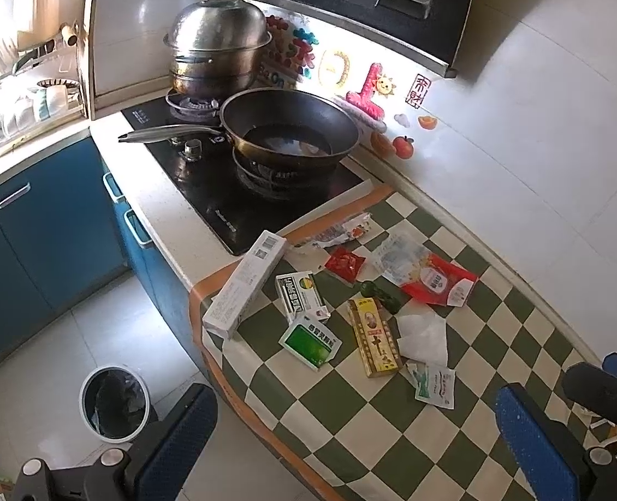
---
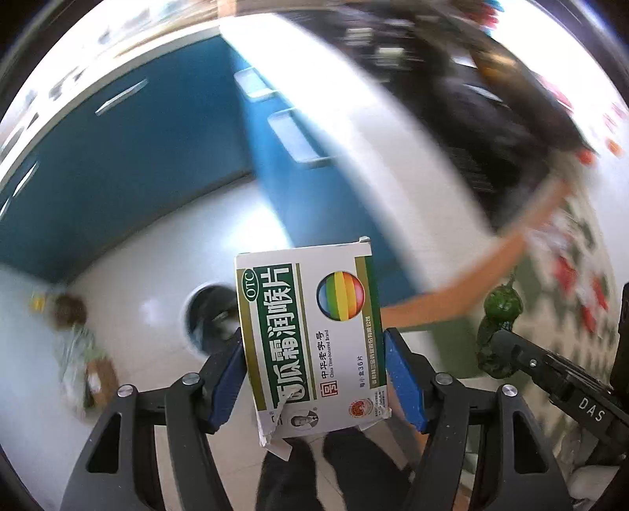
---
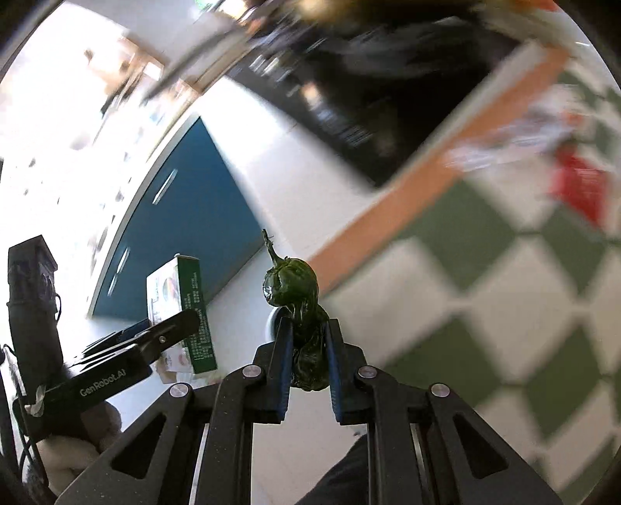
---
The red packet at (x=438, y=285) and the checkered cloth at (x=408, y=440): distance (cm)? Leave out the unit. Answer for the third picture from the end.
31.7
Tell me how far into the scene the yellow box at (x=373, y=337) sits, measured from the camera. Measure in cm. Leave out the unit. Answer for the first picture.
51.5
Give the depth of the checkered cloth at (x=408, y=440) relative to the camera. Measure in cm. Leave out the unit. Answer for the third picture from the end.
42.4
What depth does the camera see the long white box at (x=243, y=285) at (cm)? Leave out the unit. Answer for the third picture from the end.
51.5
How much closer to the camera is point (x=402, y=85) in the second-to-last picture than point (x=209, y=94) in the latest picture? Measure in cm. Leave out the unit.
16.6
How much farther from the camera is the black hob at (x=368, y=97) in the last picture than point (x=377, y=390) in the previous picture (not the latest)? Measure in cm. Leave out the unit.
10.3
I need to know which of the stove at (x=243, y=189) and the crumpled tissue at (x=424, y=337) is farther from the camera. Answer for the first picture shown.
stove
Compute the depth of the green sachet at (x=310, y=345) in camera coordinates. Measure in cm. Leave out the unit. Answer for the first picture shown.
49.4
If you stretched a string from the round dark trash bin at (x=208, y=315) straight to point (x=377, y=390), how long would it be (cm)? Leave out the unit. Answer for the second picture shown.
75.0
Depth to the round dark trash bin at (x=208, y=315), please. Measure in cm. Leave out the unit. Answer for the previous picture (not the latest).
73.0
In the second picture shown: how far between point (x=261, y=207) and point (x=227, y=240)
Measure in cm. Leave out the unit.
20.4
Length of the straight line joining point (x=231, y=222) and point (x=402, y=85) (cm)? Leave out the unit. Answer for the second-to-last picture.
85.5
